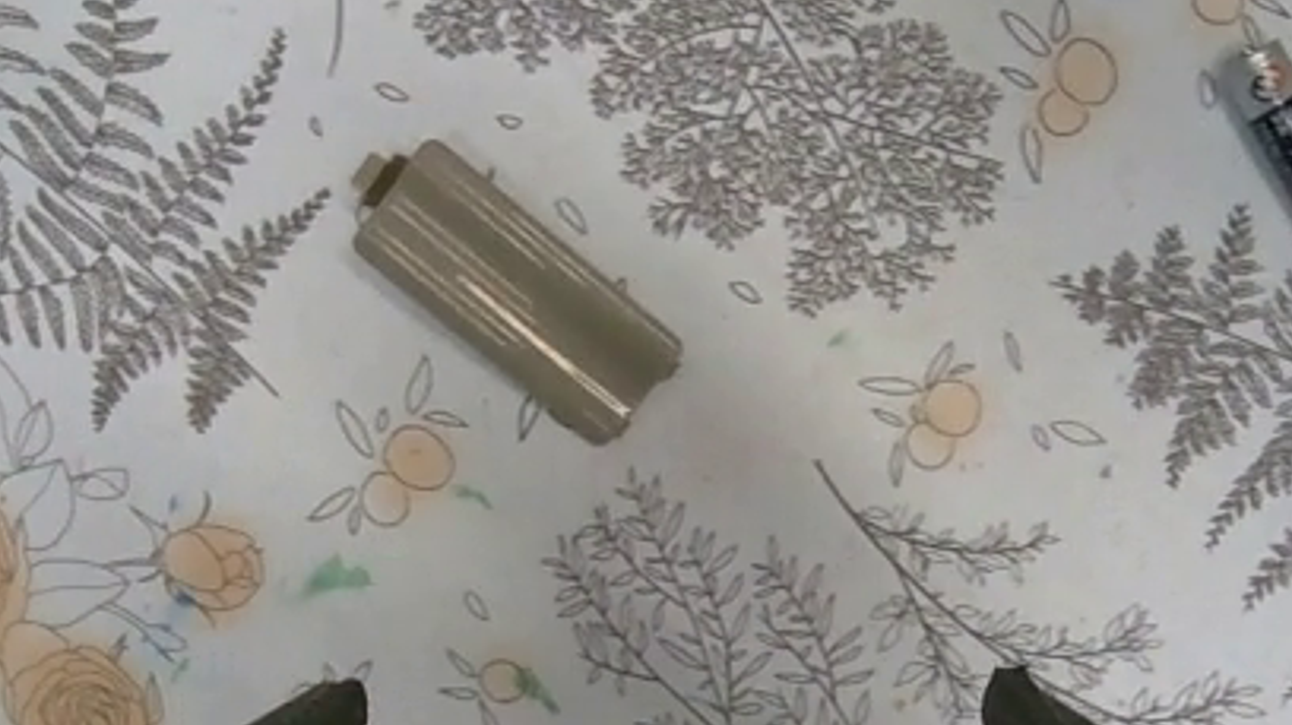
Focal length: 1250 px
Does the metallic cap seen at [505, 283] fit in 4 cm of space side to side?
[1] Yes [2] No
1
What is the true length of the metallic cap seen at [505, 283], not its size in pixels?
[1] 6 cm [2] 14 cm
1
